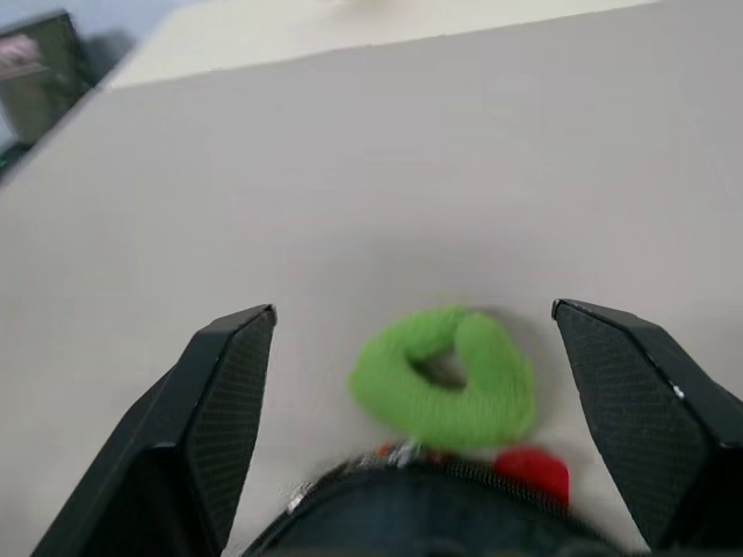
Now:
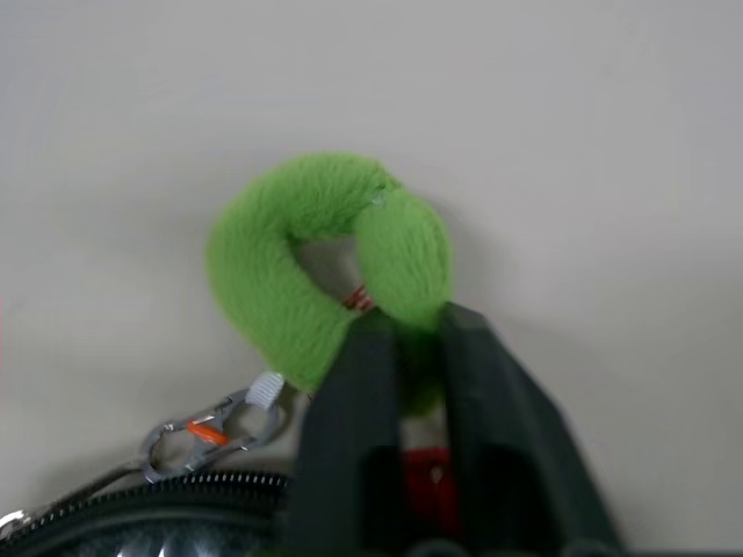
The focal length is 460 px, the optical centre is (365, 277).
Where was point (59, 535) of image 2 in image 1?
on the gripper
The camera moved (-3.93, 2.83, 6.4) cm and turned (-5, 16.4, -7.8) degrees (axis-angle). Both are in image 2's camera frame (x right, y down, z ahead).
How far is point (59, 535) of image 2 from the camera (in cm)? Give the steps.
Match in image 1: it moves with the camera, so can't triangulate
Depth: about 9.1 cm
